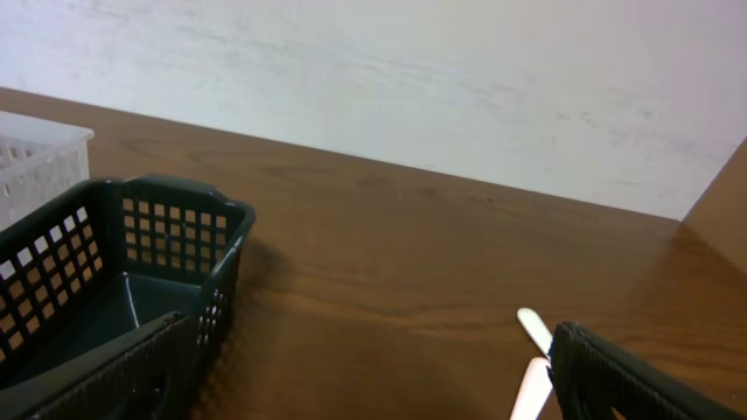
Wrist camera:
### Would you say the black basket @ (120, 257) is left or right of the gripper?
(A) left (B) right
A

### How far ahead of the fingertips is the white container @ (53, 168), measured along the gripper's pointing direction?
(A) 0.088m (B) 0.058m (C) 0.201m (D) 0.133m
C

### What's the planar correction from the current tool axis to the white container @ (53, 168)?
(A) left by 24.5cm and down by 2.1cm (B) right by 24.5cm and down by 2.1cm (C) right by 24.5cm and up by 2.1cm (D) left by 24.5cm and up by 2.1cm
A

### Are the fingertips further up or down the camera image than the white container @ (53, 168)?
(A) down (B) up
A

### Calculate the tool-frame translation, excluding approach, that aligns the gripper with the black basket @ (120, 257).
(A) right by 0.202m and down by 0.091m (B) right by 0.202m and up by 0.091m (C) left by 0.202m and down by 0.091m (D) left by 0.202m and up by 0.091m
C

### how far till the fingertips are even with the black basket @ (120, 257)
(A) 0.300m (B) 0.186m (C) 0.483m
B

